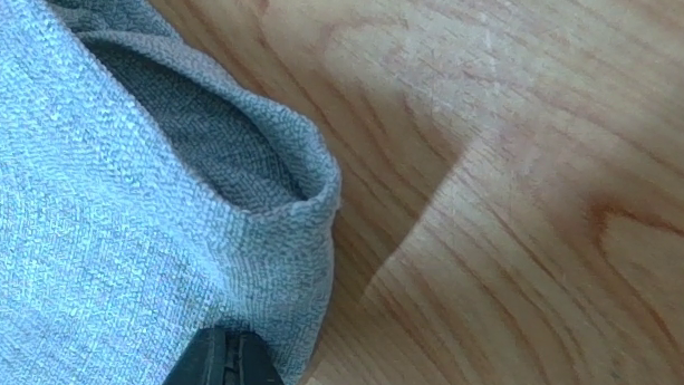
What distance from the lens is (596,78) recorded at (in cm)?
11.8

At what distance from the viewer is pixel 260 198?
0.135 metres

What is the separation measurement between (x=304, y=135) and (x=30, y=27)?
0.059 metres

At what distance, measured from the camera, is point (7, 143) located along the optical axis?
151 mm

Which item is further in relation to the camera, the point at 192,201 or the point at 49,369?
the point at 49,369

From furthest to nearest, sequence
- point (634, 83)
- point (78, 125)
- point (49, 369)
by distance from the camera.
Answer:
point (49, 369), point (78, 125), point (634, 83)

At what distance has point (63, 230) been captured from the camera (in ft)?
0.494

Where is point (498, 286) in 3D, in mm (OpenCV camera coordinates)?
(27, 17, 130)

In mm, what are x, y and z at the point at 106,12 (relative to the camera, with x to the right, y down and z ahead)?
(-49, -37, 146)

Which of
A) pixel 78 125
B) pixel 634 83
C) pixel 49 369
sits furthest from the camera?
pixel 49 369

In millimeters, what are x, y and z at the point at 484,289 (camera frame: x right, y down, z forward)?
(25, 17, 131)

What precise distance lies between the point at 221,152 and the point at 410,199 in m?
0.037

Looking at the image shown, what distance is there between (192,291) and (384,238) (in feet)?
0.125

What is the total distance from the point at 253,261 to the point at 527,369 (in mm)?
52

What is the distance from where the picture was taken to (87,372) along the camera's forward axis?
0.510ft

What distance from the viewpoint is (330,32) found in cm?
13.4

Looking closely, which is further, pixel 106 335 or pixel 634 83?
pixel 106 335

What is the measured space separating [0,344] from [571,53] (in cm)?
14.1

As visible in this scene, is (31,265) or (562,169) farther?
(31,265)

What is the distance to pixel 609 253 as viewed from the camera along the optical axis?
4.79 inches

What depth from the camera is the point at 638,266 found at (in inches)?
4.74

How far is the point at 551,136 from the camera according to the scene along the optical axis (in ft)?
0.401

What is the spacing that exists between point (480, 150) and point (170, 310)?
2.61 inches
